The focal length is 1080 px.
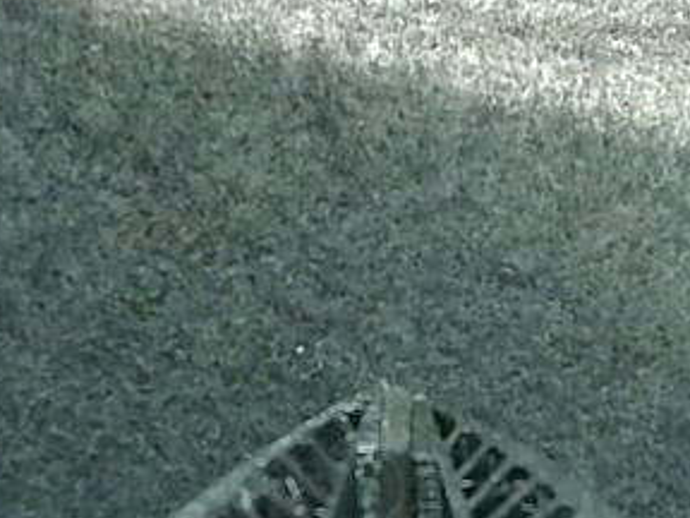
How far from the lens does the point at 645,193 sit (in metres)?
0.146

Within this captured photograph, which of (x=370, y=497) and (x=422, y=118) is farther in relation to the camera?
(x=422, y=118)

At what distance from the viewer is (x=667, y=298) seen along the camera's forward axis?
5.60 inches

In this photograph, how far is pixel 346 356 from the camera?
0.145 m

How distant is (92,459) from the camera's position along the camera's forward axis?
0.477 ft

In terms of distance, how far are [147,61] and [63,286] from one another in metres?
0.034

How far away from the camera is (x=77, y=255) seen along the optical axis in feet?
0.499

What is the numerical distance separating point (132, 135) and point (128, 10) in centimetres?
1.9

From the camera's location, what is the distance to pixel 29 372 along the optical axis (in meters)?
0.149

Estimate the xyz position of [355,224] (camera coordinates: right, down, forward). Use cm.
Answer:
(0.1, -0.5, 14.9)

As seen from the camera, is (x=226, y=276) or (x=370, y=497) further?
(x=226, y=276)

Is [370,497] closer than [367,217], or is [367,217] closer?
[370,497]

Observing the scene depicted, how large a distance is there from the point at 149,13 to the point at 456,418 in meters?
0.077

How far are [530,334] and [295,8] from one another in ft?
0.190

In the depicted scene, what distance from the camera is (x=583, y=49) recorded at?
0.499 ft

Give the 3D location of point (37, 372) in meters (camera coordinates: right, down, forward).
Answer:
(-0.040, 0.015, 0.149)

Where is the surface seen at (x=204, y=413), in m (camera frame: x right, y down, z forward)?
(-0.018, 0.020, 0.145)

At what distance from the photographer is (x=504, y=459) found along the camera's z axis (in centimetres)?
11.3

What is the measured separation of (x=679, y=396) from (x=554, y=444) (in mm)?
18

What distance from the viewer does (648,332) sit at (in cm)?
14.1
